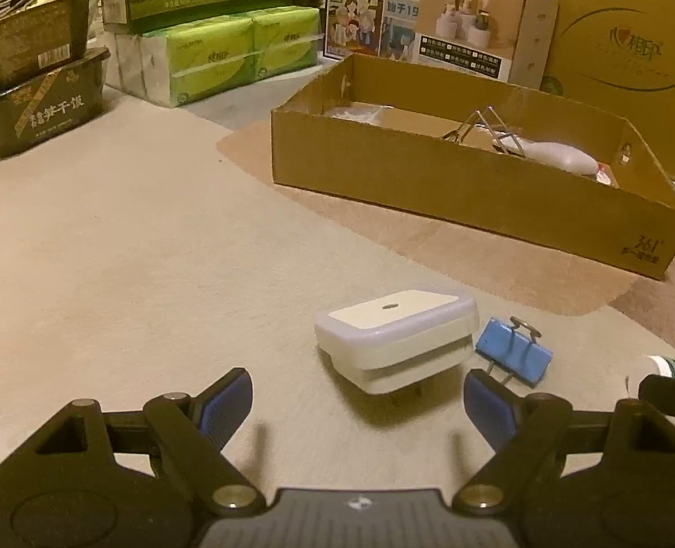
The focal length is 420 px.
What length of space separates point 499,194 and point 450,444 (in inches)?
7.08

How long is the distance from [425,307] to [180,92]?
17.08 inches

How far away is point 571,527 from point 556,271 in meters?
0.266

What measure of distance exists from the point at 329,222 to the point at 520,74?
32.1cm

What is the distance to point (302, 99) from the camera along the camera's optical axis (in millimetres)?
342

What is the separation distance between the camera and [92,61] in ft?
1.344

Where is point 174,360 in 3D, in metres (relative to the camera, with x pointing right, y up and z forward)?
(-0.087, -0.046, 0.210)

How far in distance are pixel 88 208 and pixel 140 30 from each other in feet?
0.922

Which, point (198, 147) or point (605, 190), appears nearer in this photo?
point (605, 190)

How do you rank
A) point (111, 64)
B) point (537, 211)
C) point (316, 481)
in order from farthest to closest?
point (111, 64), point (537, 211), point (316, 481)

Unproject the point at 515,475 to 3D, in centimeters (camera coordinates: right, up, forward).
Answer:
(3.1, -3.6, 6.4)

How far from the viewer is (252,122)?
0.432 m

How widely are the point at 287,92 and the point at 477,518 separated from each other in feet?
1.758

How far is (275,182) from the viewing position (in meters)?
0.340

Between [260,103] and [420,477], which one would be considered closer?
[420,477]

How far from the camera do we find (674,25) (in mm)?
319

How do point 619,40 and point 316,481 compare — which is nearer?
point 316,481

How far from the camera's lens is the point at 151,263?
26.4 cm

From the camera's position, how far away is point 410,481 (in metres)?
0.170

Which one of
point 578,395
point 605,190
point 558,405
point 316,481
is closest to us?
point 558,405

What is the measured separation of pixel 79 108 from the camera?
0.433 m

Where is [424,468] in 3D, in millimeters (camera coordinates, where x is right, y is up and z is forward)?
(39, -89, 175)

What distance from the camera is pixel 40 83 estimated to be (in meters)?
0.365
